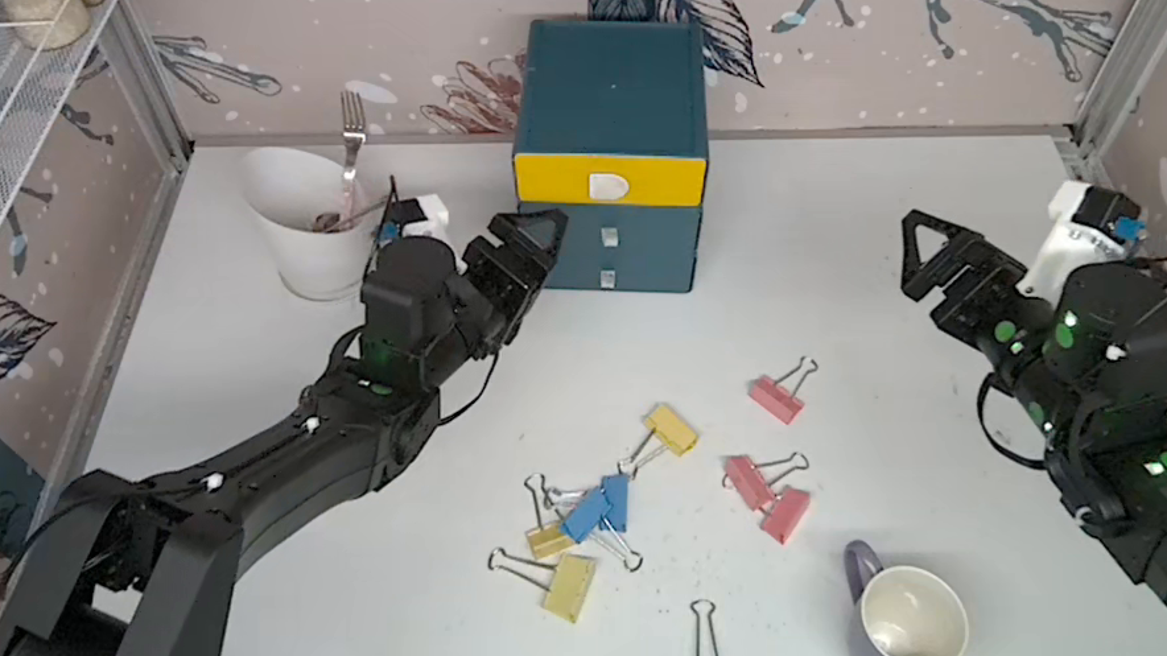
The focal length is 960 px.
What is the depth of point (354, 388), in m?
0.68
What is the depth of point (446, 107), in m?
1.25
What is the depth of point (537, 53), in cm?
101.2
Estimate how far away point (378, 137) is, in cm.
127.2
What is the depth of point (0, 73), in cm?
85.8
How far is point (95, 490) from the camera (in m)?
0.48
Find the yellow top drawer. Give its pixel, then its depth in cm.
(535, 178), 93.2 cm
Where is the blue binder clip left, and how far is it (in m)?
(593, 504), 0.905 m
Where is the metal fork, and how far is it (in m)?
(354, 104), 1.034 m
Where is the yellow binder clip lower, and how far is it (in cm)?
(569, 584), 85.9 cm
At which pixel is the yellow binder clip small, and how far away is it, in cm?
(547, 535), 90.1 cm
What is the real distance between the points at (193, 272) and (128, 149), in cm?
20.4
